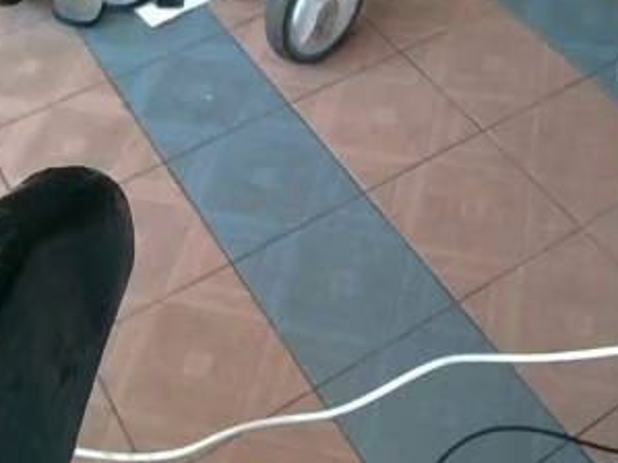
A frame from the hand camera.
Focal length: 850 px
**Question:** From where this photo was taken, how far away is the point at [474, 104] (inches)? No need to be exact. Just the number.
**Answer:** 45

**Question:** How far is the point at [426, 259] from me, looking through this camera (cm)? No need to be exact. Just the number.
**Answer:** 102

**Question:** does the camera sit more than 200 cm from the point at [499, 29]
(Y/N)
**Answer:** N

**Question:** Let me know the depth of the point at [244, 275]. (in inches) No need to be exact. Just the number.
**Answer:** 40

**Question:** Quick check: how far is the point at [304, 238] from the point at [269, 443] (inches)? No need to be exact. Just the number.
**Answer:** 10

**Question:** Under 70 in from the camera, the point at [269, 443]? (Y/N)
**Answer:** Y

